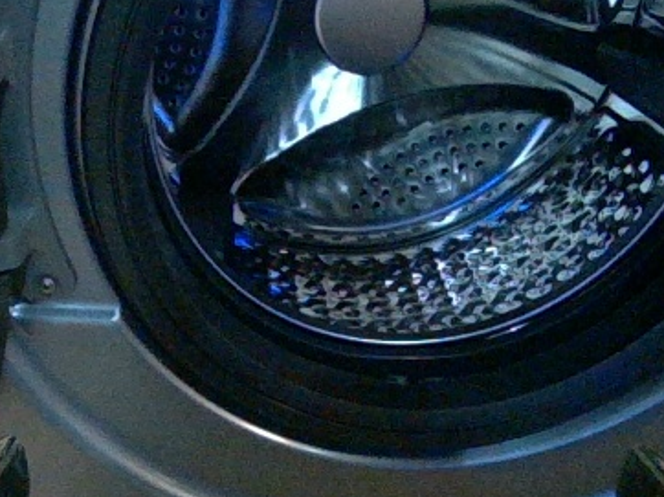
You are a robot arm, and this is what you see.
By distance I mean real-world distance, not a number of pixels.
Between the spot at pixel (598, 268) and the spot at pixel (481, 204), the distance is 36.7 centimetres.
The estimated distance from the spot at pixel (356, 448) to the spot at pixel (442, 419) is 5.4 centimetres.
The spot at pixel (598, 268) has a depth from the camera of 48.2 centimetres.
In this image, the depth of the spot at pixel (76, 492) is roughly 40.3 centimetres.
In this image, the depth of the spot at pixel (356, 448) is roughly 42.3 centimetres.
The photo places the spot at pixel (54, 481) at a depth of 39.8 centimetres.
